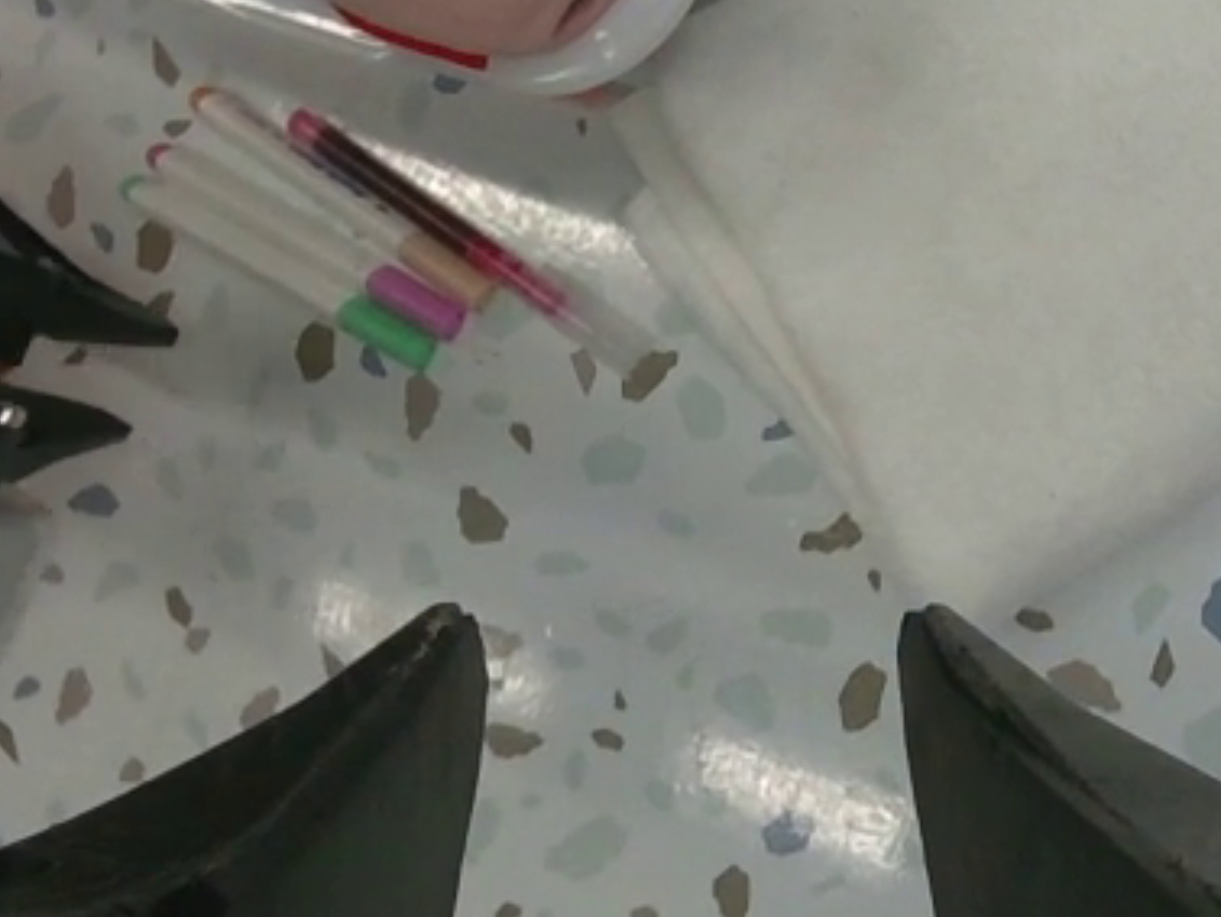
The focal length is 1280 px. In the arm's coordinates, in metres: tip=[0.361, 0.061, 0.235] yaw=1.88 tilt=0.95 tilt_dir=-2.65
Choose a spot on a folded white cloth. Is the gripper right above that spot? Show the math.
Folded white cloth: pixel (1096, 166)
Where the gripper would land: (884, 577)
Gap right in the picture: about 0.058 m
Gap up in the picture: about 0.105 m
Picture right, in the arm's axes = (cos(yaw), sin(yaw)) = (cos(1.88), sin(1.88)) = (-0.304, 0.953)
Picture up, in the arm's axes = (-sin(yaw), cos(yaw)) = (-0.953, -0.304)
Move = gap right * picture right + gap up * picture up = 0.058 * (-0.304, 0.953) + 0.105 * (-0.953, -0.304) = (-0.118, 0.023) m
Goal = tip + move = (0.361, 0.061) + (-0.118, 0.023) = (0.243, 0.084) m
Length of the move = sqrt((-0.118)^2 + 0.023^2) = 0.120 m
Lined up (within 0.02 m)? 0.120 >= 0.02, so no
